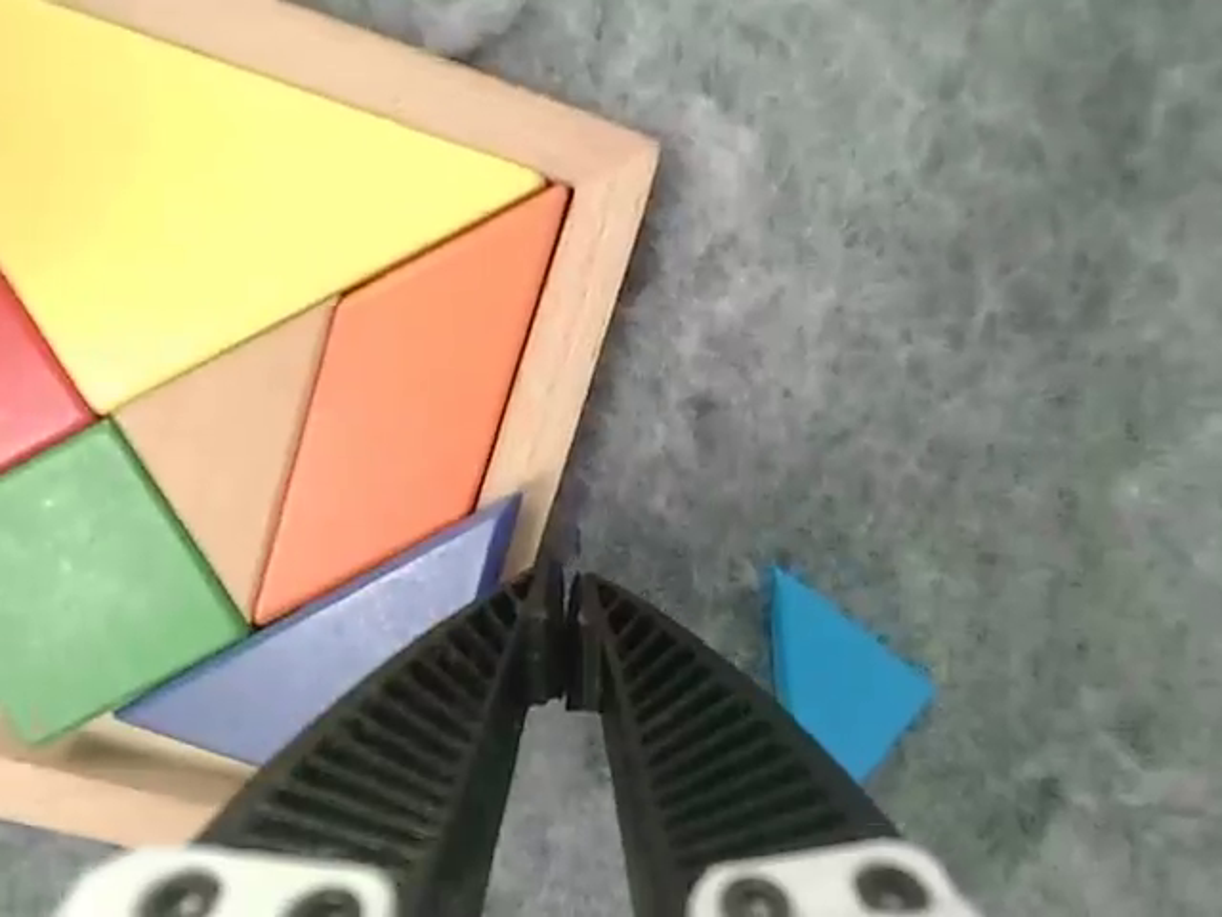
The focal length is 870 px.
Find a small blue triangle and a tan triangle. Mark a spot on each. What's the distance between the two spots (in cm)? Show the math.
Small blue triangle: at (839, 671), depth: about 13.6 cm
Tan triangle: at (220, 449), depth: about 12.1 cm
Difference across the image: about 9.7 cm
Depth difference = 13.6 - 12.1 = 1.5 cm
Distance = sqrt(difference across the image^2 + depth difference^2) = sqrt(9.7^2 + 1.5^2) = 9.8 cm
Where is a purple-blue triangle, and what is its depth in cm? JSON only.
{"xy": [325, 642], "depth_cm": 12.5}
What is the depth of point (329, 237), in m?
0.117
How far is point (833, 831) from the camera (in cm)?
8.2
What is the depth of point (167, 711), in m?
0.125
